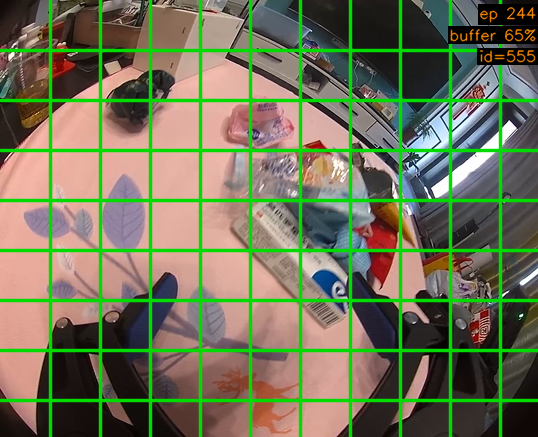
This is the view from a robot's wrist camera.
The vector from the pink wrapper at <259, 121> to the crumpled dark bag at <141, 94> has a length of 137 millimetres.
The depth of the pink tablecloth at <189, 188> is 179 millimetres.
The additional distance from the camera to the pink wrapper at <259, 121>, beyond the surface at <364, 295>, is 138 millimetres.
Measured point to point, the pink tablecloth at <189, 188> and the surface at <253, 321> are 128 millimetres apart.
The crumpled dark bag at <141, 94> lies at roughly 145 millimetres from the camera.
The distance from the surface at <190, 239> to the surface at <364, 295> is 130 millimetres.
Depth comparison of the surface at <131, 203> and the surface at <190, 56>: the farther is the surface at <190, 56>.
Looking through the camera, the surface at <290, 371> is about 137 millimetres away.
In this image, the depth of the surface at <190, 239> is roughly 158 millimetres.
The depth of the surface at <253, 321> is 148 millimetres.
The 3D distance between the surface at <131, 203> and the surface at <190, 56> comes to 248 millimetres.
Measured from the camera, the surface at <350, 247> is 195 millimetres away.
